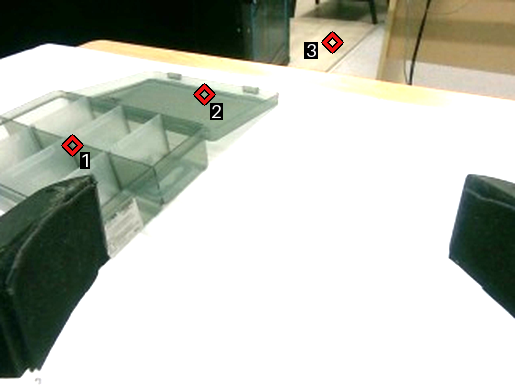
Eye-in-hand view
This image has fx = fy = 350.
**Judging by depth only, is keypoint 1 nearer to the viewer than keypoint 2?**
yes

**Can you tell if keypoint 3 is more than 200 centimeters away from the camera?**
yes

